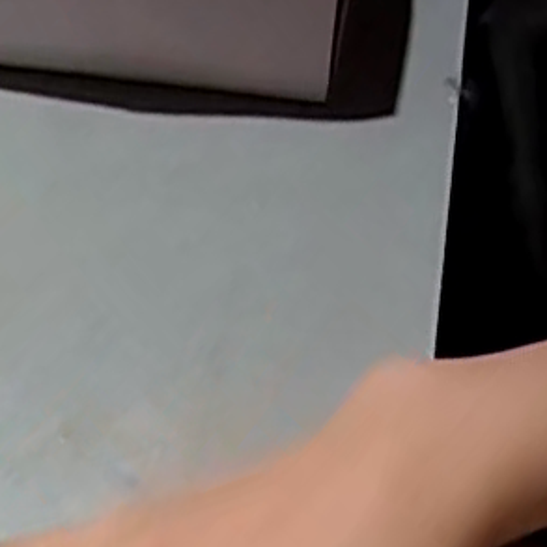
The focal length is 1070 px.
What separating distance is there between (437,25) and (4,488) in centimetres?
32.0

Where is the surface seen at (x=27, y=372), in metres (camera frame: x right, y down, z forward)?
(-0.080, 0.032, 0.349)

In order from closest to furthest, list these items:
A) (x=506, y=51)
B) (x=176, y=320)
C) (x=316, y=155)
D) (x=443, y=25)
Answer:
1. (x=176, y=320)
2. (x=316, y=155)
3. (x=443, y=25)
4. (x=506, y=51)

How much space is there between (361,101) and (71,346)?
17.7cm

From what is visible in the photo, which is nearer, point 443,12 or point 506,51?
point 443,12

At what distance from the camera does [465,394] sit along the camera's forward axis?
30.9 cm

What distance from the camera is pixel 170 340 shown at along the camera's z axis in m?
0.365

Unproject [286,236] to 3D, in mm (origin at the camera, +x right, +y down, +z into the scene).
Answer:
(5, -14, 406)

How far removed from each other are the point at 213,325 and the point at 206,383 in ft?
0.082

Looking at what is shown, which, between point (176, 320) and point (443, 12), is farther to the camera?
point (443, 12)

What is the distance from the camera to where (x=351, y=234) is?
40.8 cm

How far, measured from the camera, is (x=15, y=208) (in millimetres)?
399

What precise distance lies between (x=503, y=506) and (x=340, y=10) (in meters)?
0.227

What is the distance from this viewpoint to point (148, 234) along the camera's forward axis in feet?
1.291

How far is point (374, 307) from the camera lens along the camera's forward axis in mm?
387

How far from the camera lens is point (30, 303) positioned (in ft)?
1.211

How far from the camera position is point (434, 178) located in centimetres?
44.2

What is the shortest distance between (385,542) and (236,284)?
139 millimetres

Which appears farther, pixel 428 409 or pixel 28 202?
pixel 28 202

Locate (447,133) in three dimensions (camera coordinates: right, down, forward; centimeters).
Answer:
(7.4, -6.0, 45.9)

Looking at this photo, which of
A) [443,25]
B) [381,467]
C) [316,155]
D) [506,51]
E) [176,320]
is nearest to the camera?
[381,467]

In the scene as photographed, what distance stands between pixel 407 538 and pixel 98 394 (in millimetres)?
121

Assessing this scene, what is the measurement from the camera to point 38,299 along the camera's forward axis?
14.60 inches
